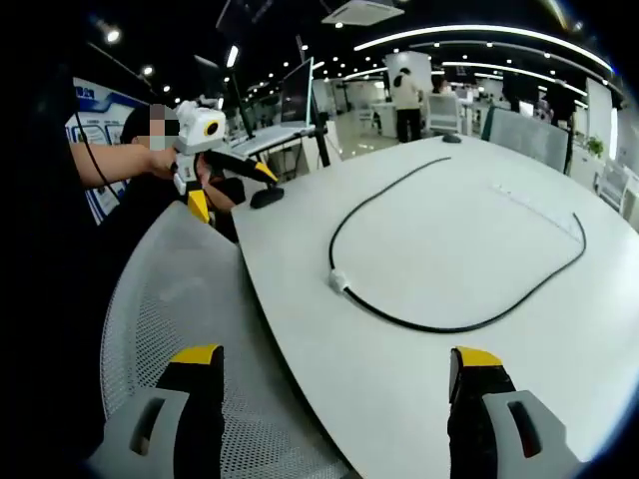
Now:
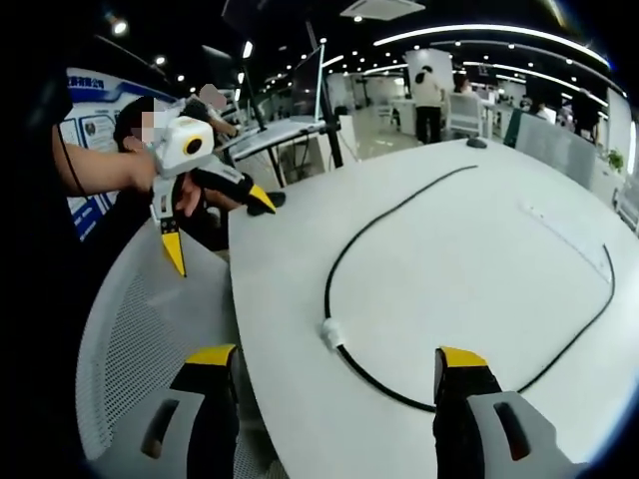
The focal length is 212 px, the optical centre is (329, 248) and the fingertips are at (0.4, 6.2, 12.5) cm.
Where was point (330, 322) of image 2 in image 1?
[336, 271]
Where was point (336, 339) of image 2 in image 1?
[343, 283]
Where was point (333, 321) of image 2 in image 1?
[339, 271]
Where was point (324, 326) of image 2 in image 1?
[332, 275]
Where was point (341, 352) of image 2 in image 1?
[348, 293]
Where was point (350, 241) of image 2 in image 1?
[345, 218]
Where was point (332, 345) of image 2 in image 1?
[340, 288]
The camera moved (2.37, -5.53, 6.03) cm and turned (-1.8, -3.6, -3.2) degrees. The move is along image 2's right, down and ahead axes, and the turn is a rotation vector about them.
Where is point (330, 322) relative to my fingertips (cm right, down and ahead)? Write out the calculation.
In image 1: (336, 271)
Lens distortion: small
With the camera's turn undone = (336, 271) rotated by (1.8, 3.6, 3.2) degrees = (348, 265)
Parallax in y = 265 - 322 = -57 px
Pixels from centre = 265 - 248 = 17 px
Depth = (focal length * move down - pixels from centre * move ahead) / parallax = (212 * (-5.53) - 17 * 6.03) / (-57) = (-1172.36 - 102.51) / (-57) = -1274.87 / (-57) = 22.4 cm
Right of the camera ≈ 0.2 cm
Down from the camera ≈ 8.2 cm
From the fingertips = (right, down, depth) - fingertips = (0.2, 8.2, 22.4) - (0.4, 6.2, 12.5) = (-0.2, 2.0, 9.9) cm
Between the fingers? no
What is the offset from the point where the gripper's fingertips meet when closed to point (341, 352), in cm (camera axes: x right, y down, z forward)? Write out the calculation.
In image 1: (348, 293)
Lens distortion: too large to triangulate
Estimated depth ≈ 19.8 cm
Right of the camera ≈ 1.3 cm
Down from the camera ≈ 10.7 cm
From the fingertips = (right, down, depth) - fingertips = (1.3, 10.7, 19.8) - (0.4, 6.2, 12.5) = (0.9, 4.5, 7.3) cm
Between the fingers? no
